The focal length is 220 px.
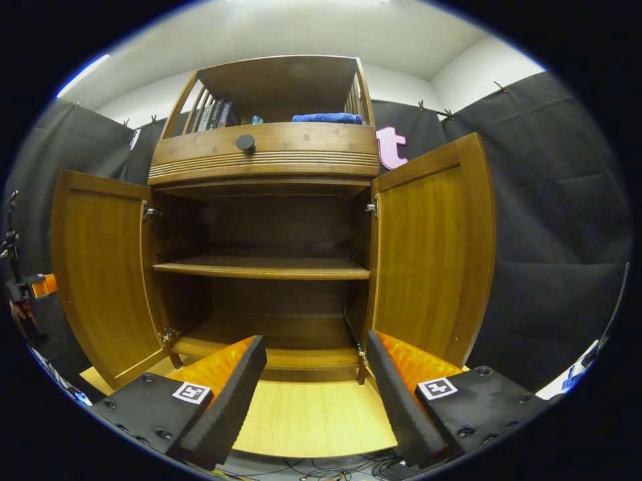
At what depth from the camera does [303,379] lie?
534 mm

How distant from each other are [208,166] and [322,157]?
27.1 centimetres

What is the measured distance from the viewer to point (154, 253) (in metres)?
0.473

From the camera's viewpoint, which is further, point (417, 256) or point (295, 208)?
point (295, 208)

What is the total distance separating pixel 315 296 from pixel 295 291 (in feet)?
0.298

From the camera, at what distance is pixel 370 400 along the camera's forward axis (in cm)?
41.7

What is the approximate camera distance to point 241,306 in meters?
0.853

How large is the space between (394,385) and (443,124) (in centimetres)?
162.6

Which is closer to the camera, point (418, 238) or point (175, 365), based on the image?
point (418, 238)

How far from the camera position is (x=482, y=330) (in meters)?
0.827

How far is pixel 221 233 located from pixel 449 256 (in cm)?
82.8

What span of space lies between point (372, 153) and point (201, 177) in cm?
41.1

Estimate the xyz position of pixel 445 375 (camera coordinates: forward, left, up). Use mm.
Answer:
(72, -63, -75)

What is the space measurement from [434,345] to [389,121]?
1.287 meters

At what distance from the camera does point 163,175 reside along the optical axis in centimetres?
42.4

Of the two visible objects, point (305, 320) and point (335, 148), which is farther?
point (305, 320)

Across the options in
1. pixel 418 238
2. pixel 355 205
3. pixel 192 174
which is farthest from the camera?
pixel 355 205

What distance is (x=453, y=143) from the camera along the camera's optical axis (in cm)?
20.6

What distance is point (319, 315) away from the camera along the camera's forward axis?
0.871 m

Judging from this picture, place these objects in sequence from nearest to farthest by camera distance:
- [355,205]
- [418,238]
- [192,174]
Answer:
[418,238], [192,174], [355,205]

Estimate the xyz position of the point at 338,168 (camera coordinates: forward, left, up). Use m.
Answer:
(0.454, -0.039, 0.184)

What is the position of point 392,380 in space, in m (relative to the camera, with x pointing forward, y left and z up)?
(0.079, -0.036, -0.077)

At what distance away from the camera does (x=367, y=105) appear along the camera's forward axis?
0.479m
